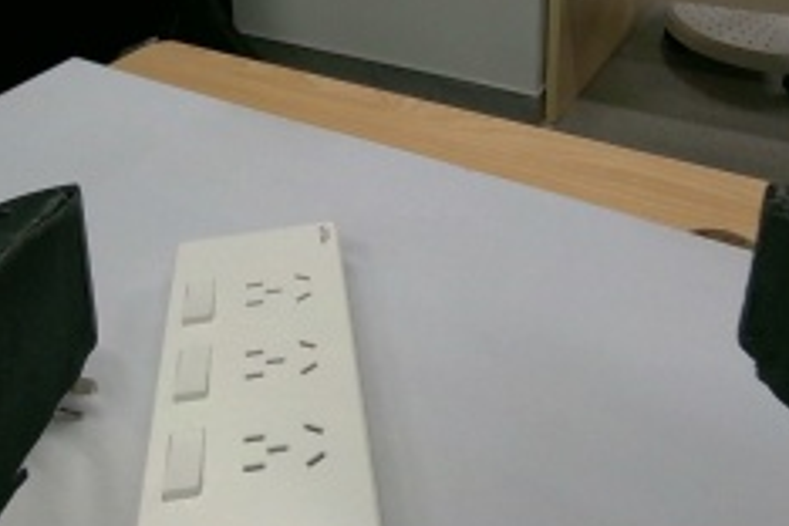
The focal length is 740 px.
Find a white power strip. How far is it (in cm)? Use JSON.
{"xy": [257, 493], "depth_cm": 26.2}
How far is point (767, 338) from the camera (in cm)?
8.9
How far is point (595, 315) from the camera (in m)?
0.350
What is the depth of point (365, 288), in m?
0.380
